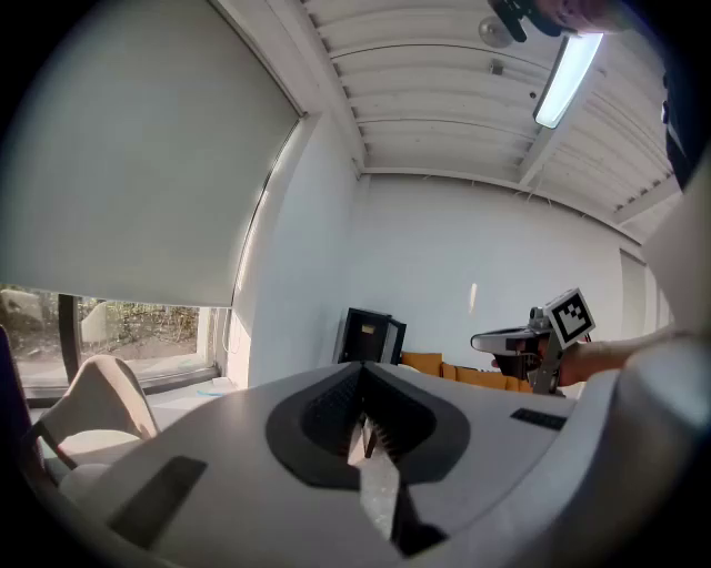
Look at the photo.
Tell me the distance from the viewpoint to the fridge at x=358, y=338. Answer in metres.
1.48

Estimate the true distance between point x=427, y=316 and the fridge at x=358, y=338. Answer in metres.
0.74

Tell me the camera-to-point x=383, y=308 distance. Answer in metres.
1.75

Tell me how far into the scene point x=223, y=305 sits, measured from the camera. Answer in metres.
0.88

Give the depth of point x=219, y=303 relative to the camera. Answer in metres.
0.85

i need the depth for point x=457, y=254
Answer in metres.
1.62

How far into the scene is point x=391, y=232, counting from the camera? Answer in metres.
1.84

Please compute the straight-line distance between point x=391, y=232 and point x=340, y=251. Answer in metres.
0.62

